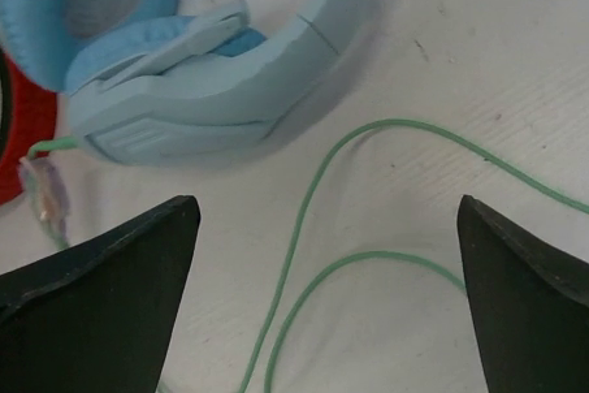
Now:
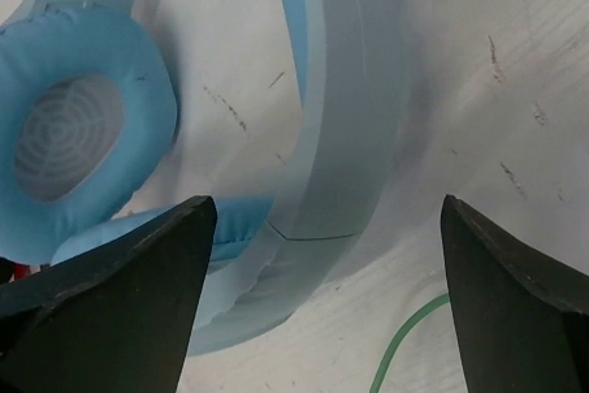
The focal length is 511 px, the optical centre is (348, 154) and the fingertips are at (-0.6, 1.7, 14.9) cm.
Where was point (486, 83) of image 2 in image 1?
out of view
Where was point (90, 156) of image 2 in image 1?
[105, 20]
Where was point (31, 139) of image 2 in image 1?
out of view
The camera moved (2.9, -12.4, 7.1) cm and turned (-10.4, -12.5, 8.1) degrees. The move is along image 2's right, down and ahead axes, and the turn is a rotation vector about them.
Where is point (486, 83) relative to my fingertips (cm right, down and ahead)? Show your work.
In image 1: out of view, so can't triangulate
Depth by eye ≈ 18.2 cm
Right of the camera = (x - centre x) * depth / focal length = (486 - 348) * 18.2 / 511 = 4.9 cm
Down from the camera = (y - centre y) * depth / focal length = (83 - 154) * 18.2 / 511 = -2.5 cm
From the fingertips = (right, down, depth) - fingertips = (4.9, -2.5, 18.2) - (-0.6, 1.7, 14.9) = (5.5, -4.2, 3.3) cm
Is that point where the fingertips would close? no
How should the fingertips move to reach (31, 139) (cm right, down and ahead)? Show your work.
In image 1: out of view, so can't triangulate
Depth by eye ≈ 20.8 cm
Right of the camera ≈ -13.1 cm
Down from the camera ≈ -0.6 cm
From the fingertips = (right, down, depth) - fingertips = (-13.1, -0.6, 20.8) - (-0.6, 1.7, 14.9) = (-12.5, -2.3, 5.9) cm
Is that point where the fingertips would close? no
